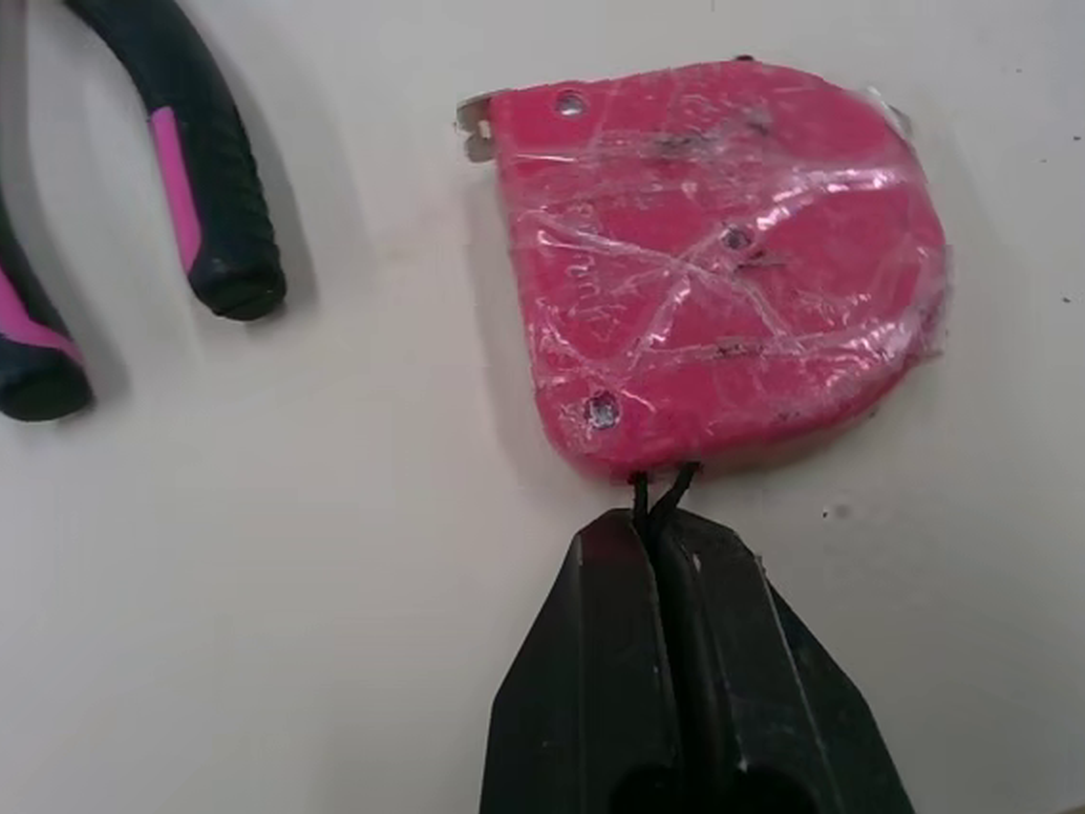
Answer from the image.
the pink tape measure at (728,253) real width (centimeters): 6
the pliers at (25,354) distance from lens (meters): 0.10
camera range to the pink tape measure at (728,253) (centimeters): 10
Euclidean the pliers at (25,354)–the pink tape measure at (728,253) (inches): 4
